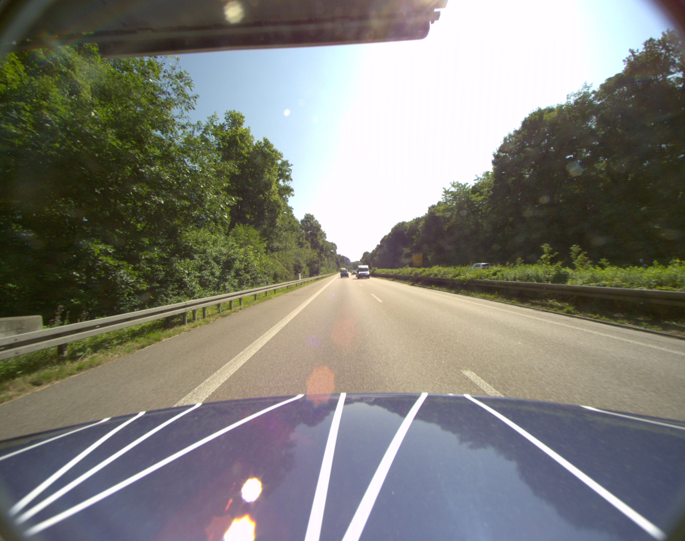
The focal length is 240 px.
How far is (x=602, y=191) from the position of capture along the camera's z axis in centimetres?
2541

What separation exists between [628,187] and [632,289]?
25.8 metres

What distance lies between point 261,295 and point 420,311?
11.2 m

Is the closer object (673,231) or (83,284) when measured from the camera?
(83,284)

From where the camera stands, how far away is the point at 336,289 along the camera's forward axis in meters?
21.4

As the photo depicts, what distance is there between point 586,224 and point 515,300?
2116cm

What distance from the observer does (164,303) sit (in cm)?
907

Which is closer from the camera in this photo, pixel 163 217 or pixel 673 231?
pixel 163 217

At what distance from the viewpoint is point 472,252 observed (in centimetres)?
4459

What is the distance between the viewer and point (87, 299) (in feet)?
22.3

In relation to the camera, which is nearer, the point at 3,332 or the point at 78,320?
the point at 3,332

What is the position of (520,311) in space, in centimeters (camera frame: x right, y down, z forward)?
(632, 137, 862)

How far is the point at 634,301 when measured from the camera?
567 centimetres

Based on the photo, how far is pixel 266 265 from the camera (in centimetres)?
2005

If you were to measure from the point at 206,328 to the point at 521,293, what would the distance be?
11473 millimetres

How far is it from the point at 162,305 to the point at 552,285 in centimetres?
1447

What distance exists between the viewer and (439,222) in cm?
6095

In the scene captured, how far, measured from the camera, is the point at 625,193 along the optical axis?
22367mm

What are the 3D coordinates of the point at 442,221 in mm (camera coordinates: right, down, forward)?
(24297, -12806, 59356)

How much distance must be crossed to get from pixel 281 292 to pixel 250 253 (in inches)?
179

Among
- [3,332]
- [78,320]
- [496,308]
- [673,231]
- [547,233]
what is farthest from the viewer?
[547,233]

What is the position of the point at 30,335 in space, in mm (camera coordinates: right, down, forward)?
(-6519, 1289, 5004)

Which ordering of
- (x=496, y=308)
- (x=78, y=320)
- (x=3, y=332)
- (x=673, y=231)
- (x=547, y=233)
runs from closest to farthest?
(x=3, y=332) < (x=78, y=320) < (x=496, y=308) < (x=673, y=231) < (x=547, y=233)
